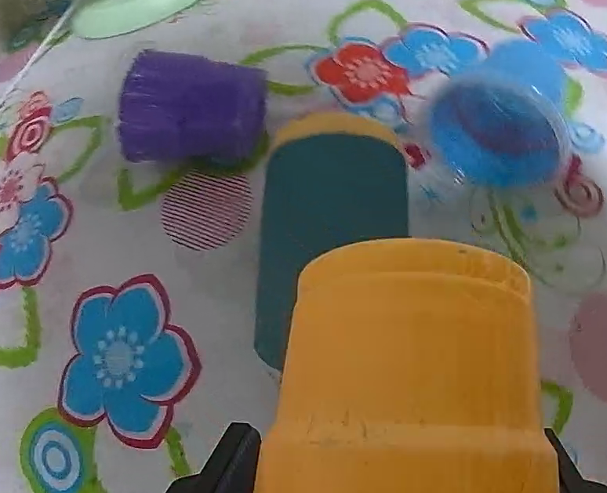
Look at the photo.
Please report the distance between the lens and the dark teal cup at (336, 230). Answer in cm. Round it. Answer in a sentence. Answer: The camera is 19 cm from the dark teal cup at (336, 230).
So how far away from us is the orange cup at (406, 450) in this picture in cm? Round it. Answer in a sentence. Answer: The depth is 7 cm.
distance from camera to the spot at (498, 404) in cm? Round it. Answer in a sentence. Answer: It's roughly 7 cm from the lens.
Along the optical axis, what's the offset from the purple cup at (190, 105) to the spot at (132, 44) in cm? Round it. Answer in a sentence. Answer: The spot at (132, 44) is farther by 13 cm.
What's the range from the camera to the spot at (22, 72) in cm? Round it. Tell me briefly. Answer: Somewhere near 38 cm.
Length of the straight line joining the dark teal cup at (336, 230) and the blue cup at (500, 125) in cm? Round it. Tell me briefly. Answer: roughly 12 cm
